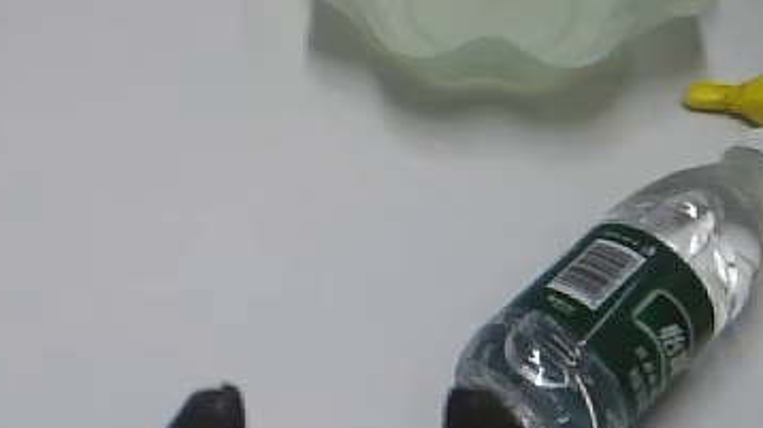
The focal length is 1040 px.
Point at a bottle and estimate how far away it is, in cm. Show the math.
Position in the image: (587, 348)
Opposite edges: (591, 230), (709, 338)
Size in pixels = sqrt((709 - 591)^2 + (338 - 230)^2) = 160 px
True size ≈ 5.5 cm
Distance = focal length * true size / size in pixels = 1040 * 5.5 / 160 = 35.8 cm
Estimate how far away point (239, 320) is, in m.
0.432
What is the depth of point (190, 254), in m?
0.457
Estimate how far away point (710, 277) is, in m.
0.377
